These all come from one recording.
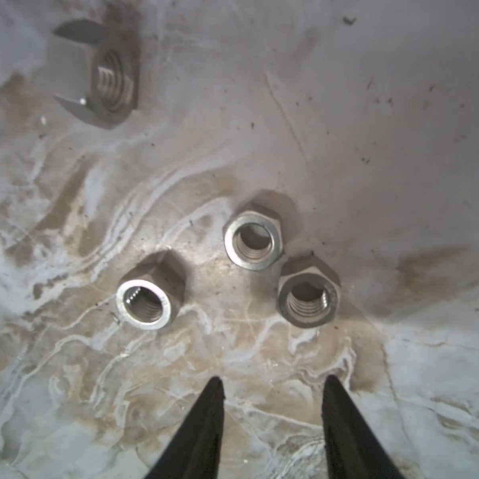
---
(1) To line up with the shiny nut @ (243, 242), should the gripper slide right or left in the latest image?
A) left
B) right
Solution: A
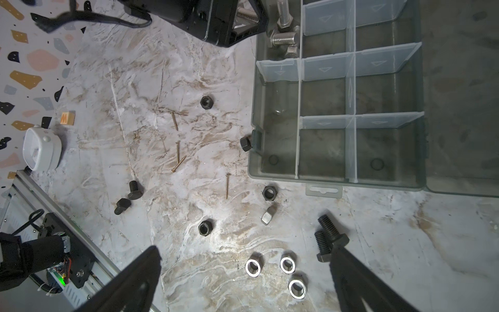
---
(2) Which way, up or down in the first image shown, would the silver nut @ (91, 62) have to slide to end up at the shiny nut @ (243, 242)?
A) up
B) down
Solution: B
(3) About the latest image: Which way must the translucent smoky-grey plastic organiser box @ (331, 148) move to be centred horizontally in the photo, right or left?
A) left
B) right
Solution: A
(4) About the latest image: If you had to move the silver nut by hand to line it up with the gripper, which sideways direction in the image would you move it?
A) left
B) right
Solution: A
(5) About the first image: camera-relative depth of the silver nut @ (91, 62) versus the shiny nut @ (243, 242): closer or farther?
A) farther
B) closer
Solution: B
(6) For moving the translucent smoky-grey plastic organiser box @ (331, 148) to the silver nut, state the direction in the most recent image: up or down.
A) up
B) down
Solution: B
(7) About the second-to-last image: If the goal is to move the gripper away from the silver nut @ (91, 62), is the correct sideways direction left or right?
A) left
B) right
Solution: B
